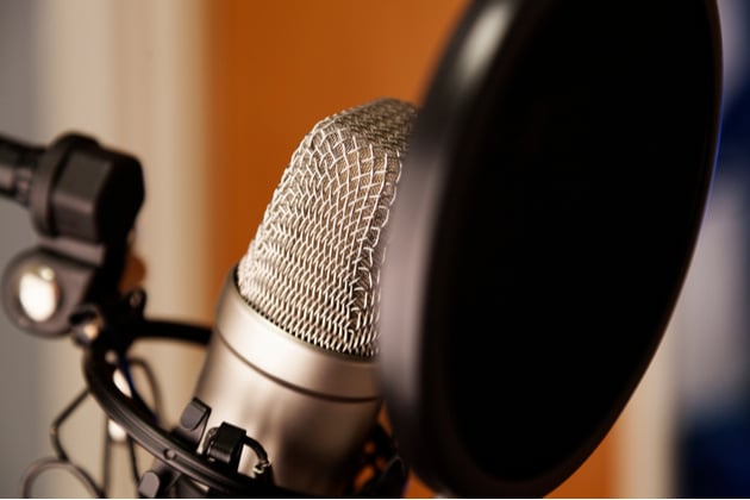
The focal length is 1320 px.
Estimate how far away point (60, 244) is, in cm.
47.5
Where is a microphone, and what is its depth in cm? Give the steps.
Location: (312, 305)
Opposite edges: (276, 483), (355, 108)
Span in pixels = sqrt((355 - 276)^2 + (483 - 108)^2) = 383 px
Physical span ≈ 11.4 cm
Depth = focal length * physical span / span in pixels = 1320 * 11.4 / 383 = 39.3 cm
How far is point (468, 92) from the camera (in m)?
0.293
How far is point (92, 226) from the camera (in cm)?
45.9
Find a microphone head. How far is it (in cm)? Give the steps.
Location: (331, 230)
Opposite edges: (298, 337), (372, 101)
Span in pixels = sqrt((372 - 298)^2 + (337 - 101)^2) = 247 px
Physical span ≈ 7.3 cm
Depth = focal length * physical span / span in pixels = 1320 * 7.3 / 247 = 39.0 cm
